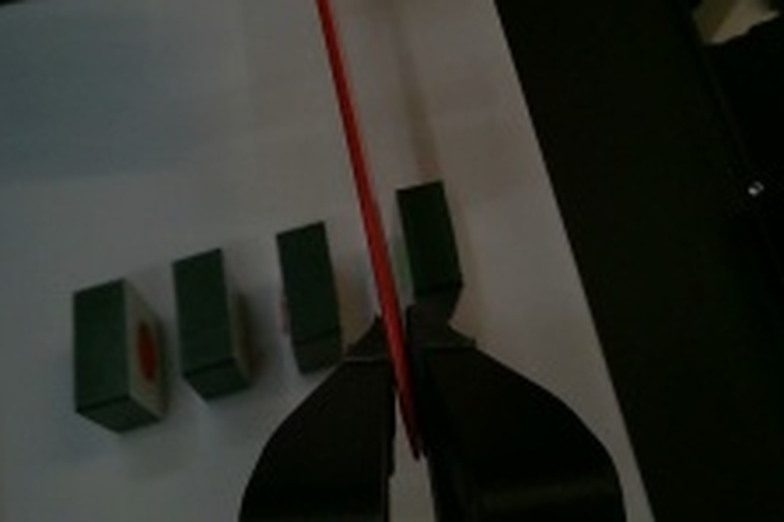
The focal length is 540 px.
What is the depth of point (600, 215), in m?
0.226
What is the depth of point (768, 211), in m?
0.228
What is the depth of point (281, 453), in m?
0.080
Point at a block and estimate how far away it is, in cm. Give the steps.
Location: (120, 359)
Endpoints: (75, 355), (162, 355)
Apparent size = 162 - 75 = 87 px
Physical size: about 3.0 cm
Distance = focal length * physical size / apparent size = 540 * 3.0 / 87 = 18.6 cm
